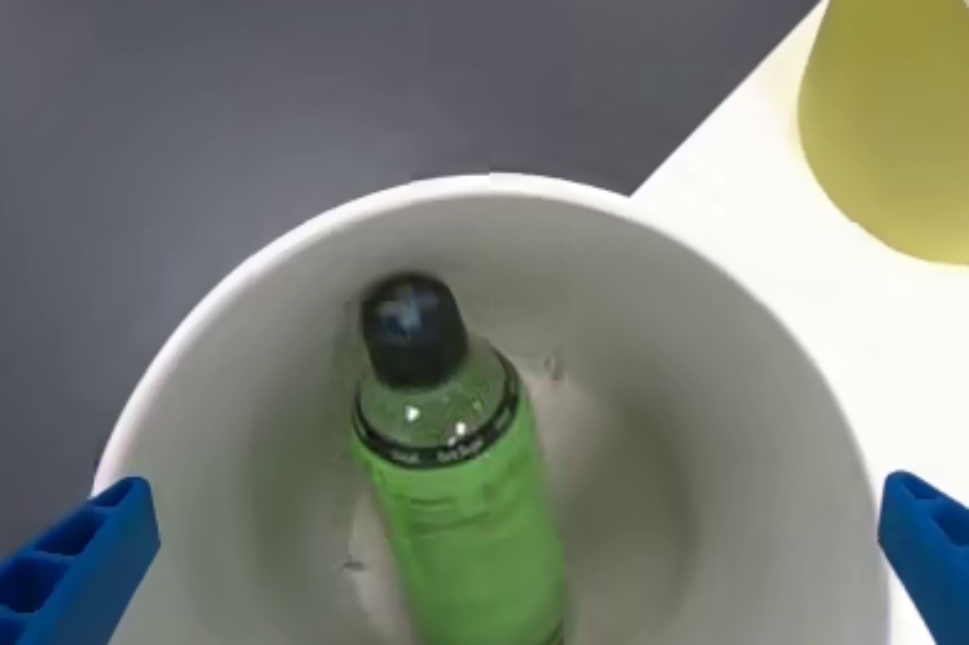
With y measured upward from the image's bottom edge, is the y of the black cap at pixel <406, 329> less than the y of the bottle at pixel <453, 455>?

no

With only a small cloth at hand, which would be easier to cover completely, the black cap at pixel <406, 329> or the bottle at pixel <453, 455>?

the black cap

